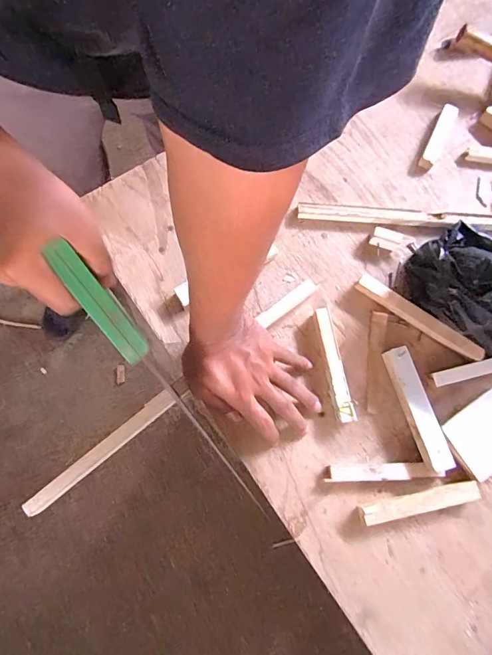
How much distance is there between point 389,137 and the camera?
595 millimetres

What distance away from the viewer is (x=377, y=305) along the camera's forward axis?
52.8 centimetres

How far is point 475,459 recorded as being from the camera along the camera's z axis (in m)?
0.479

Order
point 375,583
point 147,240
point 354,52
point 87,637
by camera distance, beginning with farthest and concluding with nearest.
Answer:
point 87,637
point 147,240
point 375,583
point 354,52

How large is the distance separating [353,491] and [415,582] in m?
0.118

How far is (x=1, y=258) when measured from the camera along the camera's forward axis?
297 mm

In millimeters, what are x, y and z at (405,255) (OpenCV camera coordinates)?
(217, -98, 551)

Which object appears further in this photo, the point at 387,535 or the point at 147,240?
the point at 147,240

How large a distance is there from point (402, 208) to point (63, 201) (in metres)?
0.448

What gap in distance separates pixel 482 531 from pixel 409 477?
0.112 meters

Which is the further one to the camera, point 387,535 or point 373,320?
point 373,320

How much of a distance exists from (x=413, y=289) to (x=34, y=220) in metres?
0.445

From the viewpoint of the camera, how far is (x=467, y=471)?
1.572ft

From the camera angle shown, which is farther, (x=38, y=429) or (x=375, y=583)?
(x=38, y=429)

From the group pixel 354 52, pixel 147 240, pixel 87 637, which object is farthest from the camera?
pixel 87 637

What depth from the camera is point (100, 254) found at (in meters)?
0.330

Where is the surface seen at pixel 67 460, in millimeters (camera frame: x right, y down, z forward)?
(-490, 366, 1112)

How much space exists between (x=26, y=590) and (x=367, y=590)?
3.156ft

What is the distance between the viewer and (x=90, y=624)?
1021 mm

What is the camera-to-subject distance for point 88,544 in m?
1.064

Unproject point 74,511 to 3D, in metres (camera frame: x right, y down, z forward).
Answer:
(-0.458, 0.491, 1.078)

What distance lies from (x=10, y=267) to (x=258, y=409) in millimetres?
281

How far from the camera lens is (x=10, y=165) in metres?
0.306
